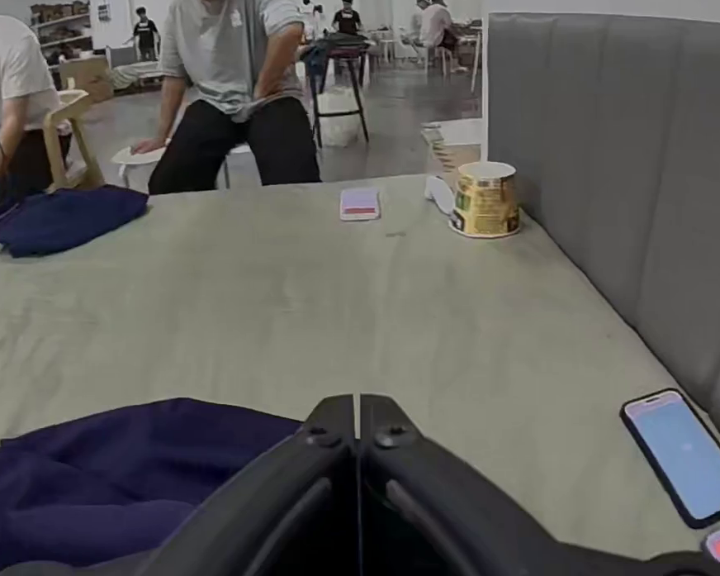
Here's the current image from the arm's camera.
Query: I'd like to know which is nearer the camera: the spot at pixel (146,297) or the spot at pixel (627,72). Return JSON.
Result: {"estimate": "spot at pixel (627,72)"}
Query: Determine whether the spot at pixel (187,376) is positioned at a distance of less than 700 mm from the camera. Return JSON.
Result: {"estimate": true}
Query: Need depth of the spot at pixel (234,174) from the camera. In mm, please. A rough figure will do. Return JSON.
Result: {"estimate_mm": 1509}
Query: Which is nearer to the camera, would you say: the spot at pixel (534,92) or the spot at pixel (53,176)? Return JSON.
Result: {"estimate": "spot at pixel (534,92)"}
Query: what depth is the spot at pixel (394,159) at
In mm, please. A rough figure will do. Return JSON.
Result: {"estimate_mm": 2877}
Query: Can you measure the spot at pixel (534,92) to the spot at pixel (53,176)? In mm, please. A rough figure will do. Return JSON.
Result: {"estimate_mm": 1374}
